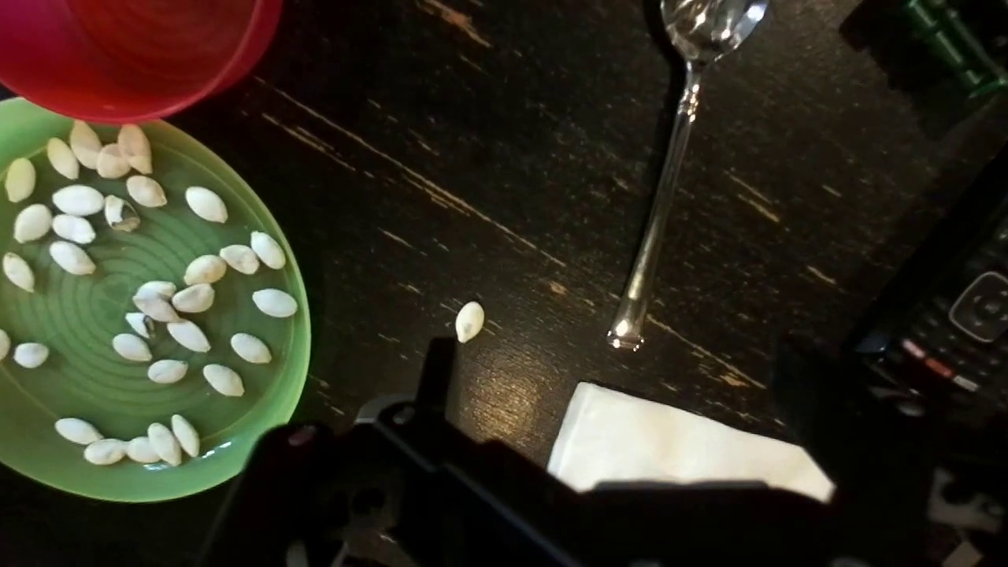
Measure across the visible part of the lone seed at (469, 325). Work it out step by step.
Actual size ≈ 1.8 cm
Edges: (469, 302), (469, 340)
Size in the image = 340 − 302 = 38 px
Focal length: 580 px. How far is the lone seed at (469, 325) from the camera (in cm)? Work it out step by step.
Distance from the camera = focal length × actual size / size in the image = 580 × 1.8 / 38 = 27.5 cm
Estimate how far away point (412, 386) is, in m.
0.28
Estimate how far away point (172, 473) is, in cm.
28.5
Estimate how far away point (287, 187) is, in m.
0.26
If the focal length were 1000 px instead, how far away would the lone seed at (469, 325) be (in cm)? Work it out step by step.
Distance from the camera = focal length × actual size / size in the image = 1000 × 1.8 / 38 = 47.4 cm
